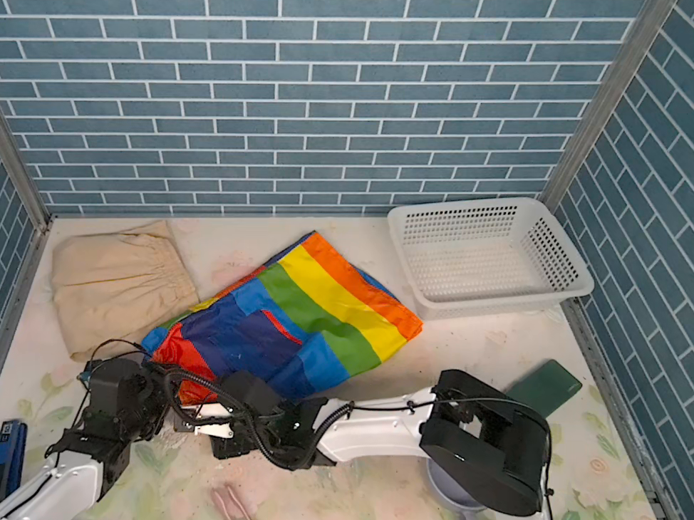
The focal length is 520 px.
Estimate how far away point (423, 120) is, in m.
1.069
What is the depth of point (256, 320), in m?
1.048
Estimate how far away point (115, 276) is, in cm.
108.5
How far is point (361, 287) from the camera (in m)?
1.089
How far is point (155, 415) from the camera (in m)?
0.796
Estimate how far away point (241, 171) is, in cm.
118.0
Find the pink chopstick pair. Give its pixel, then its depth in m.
(241, 509), 0.798 m
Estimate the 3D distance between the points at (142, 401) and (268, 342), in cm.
29.2
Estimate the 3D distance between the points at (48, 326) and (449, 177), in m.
0.924
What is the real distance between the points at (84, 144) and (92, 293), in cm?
32.9
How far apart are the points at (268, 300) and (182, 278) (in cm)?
18.3
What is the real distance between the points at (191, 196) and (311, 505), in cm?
72.4
